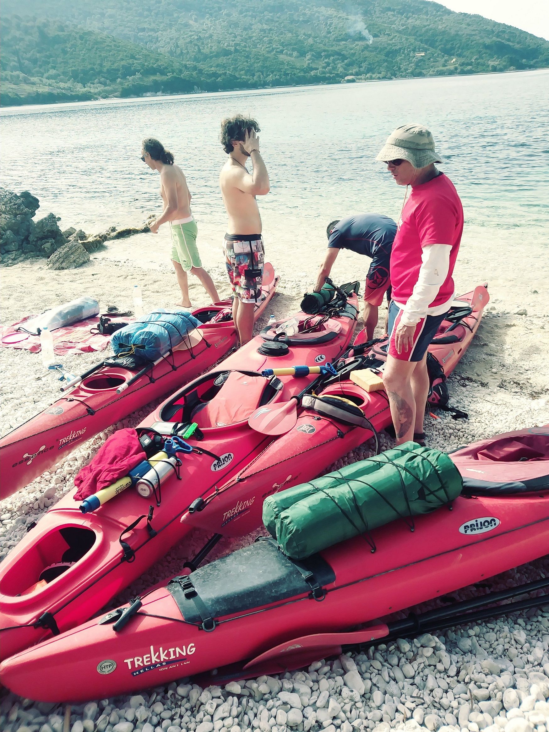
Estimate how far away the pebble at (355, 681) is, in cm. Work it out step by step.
Endpoints: (349, 671), (361, 695)
Actual span: about 12.3 cm
Span in the image = sqrt((361 - 349)^2 + (695 - 671)^2) = 27 px
Focal length: about 500 px
Depth = focal length * actual span / span in the image = 500 * 12.3 / 27 = 227.8 cm
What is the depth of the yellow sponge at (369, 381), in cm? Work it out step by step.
Endpoints: (349, 378), (381, 378)
Actual span: about 25.6 cm
Span in the image = 381 - 349 = 32 px
Depth = focal length * actual span / span in the image = 500 * 25.6 / 32 = 400.0 cm
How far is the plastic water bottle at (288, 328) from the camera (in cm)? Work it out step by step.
Endpoints: (275, 333), (299, 321)
Actual span: about 26.3 cm
Span in the image = sqrt((299 - 275)^2 + (333 - 321)^2) = 27 px
Depth = focal length * actual span / span in the image = 500 * 26.3 / 27 = 487.0 cm
